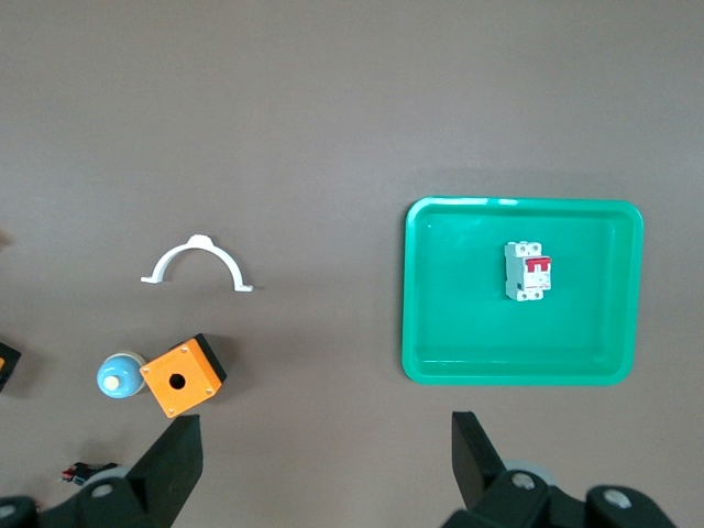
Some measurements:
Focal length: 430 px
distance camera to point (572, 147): 60 cm
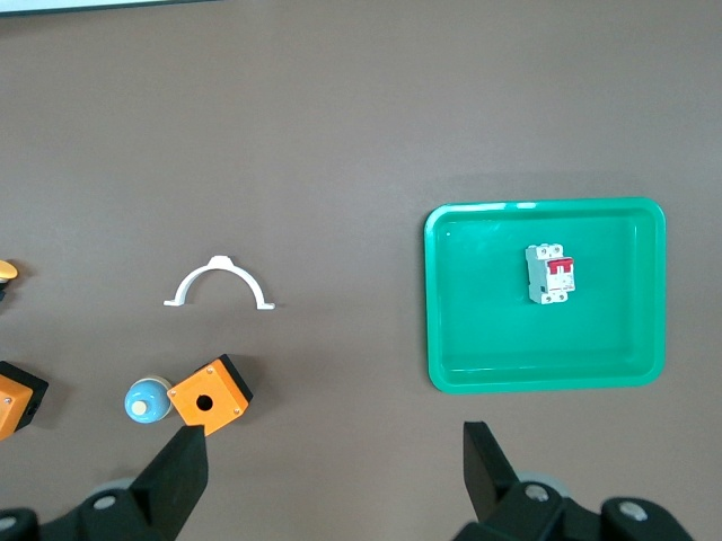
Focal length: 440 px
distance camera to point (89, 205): 61 cm
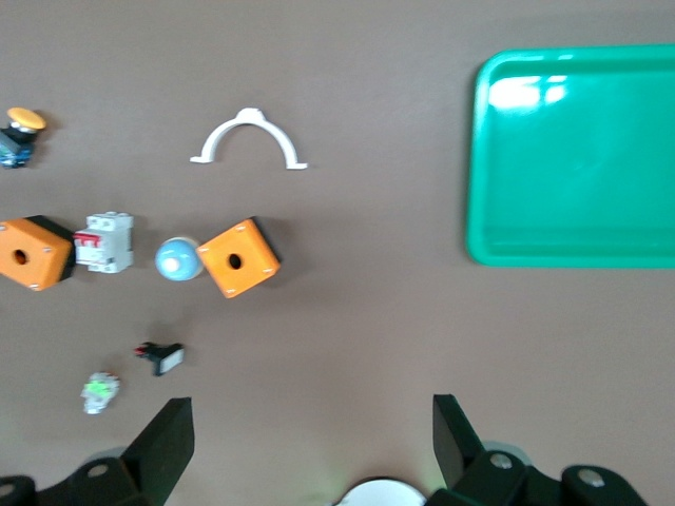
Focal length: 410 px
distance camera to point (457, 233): 56 cm
